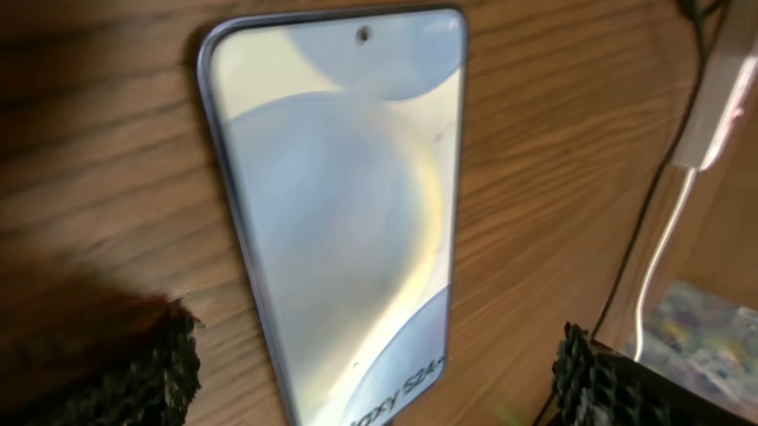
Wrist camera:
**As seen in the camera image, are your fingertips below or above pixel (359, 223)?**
Below.

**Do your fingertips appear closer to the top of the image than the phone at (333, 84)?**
No.

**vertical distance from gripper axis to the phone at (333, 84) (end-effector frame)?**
Up: 5.9 centimeters.

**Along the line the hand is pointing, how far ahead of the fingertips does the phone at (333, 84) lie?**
2.6 centimeters.

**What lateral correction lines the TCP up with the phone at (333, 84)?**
Left: 1.0 centimeters.

